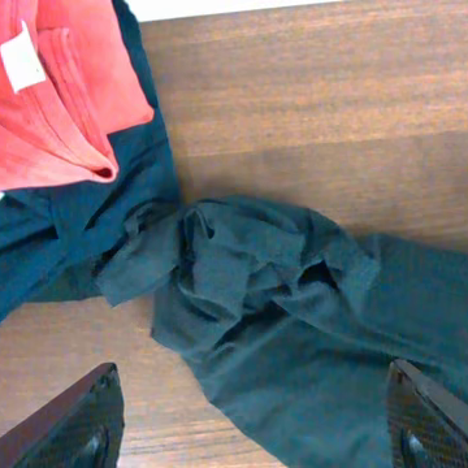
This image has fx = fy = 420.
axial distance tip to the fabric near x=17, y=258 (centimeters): 22.0
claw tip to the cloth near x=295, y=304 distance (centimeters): 27.5
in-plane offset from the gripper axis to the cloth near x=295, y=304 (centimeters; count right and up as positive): 3.3, -14.4
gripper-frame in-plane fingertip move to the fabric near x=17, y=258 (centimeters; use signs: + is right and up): -19.1, -9.1
